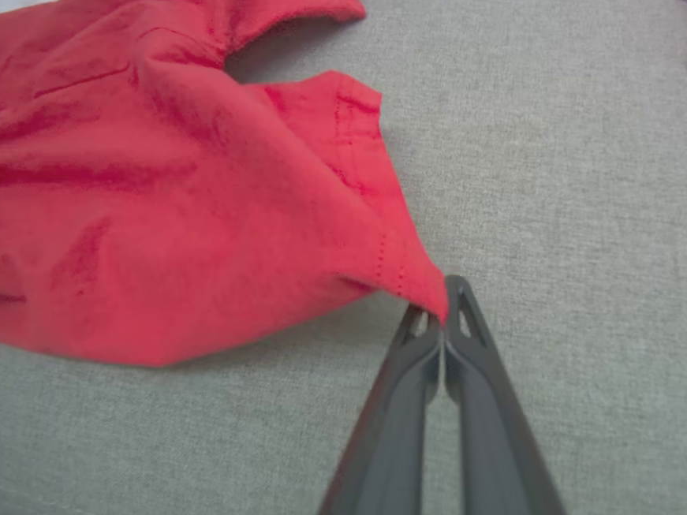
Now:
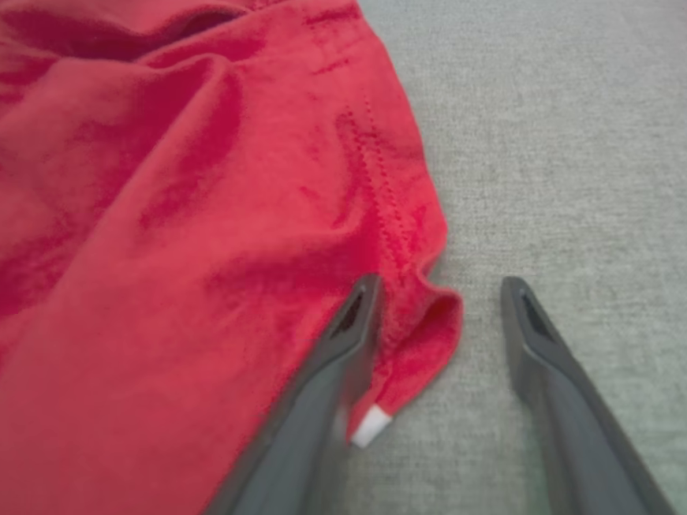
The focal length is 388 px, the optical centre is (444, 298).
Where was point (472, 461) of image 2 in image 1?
[428, 222]
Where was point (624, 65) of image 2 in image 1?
[589, 23]
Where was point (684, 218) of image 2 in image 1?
[583, 125]
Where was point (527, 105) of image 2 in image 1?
[510, 44]
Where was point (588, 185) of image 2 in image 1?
[531, 99]
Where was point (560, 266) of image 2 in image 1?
[499, 141]
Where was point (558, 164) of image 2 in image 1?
[517, 84]
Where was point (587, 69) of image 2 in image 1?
[561, 23]
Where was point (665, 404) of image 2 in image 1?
[532, 211]
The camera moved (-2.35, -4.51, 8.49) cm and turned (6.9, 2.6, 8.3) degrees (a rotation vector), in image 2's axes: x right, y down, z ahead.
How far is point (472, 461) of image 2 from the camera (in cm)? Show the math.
In image 1: (428, 222)
Lens distortion: small
Corrected for the turn = (428, 222) rotated by (-6.9, -2.6, -8.3) degrees = (403, 274)
Parallax in y = 274 - 461 = -187 px
Pixels from centre = 274 - 298 = -24 px
Depth = (focal length × move down - pixels from centre × move ahead) / parallax = (388 × (-4.51) - (-24) × 8.49) / (-187) = (-1749.88 - (-203.76)) / (-187) = -1546.12 / (-187) = 8.3 cm
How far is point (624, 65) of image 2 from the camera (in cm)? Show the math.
In image 1: (589, 23)
Lens distortion: small
Corrected for the turn = (589, 23) rotated by (-6.9, -2.6, -8.3) degrees = (525, 76)
Parallax in x = 525 - 624 = -99 px
Pixels from centre = 525 - 444 = 81 px
Depth = (focal length × move right - pixels from centre × move ahead) / parallax = (388 × (-2.35) - 81 × 8.49) / (-99) = (-911.8 - 687.69) / (-99) = -1599.49 / (-99) = 16.2 cm
